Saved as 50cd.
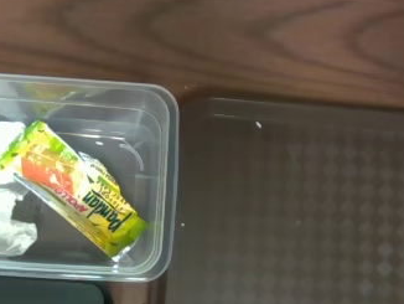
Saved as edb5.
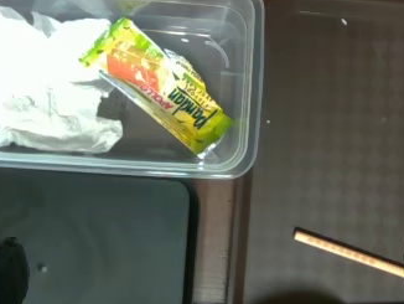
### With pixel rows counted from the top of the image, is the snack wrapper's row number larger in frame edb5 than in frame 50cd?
No

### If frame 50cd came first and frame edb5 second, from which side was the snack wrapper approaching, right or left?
Left

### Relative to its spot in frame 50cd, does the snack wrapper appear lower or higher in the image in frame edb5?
Higher

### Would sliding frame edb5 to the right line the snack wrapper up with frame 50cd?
No

